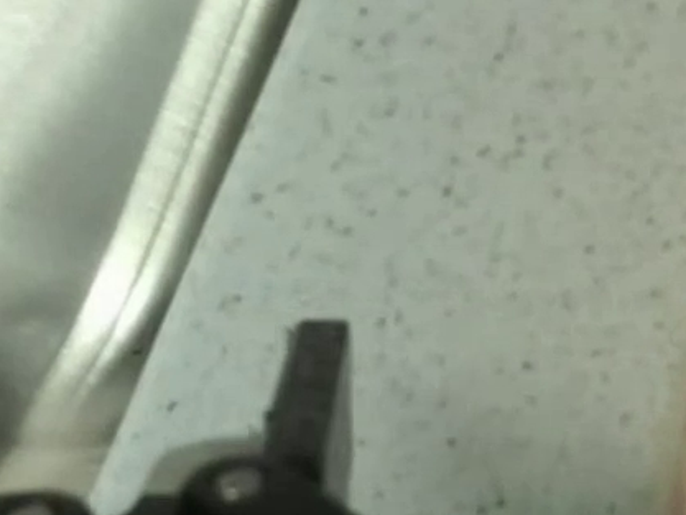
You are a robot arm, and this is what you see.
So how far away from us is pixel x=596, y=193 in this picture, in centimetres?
Pixel x=596, y=193 sits about 19.7 cm away.

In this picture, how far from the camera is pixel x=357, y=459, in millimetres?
About 215 mm.

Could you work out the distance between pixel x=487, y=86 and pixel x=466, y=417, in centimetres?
Estimated: 5.8 cm.

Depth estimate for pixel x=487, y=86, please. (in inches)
It's roughly 7.6 in from the lens.

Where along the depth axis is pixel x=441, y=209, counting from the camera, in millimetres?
About 200 mm from the camera.

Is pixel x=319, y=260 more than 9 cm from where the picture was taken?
yes

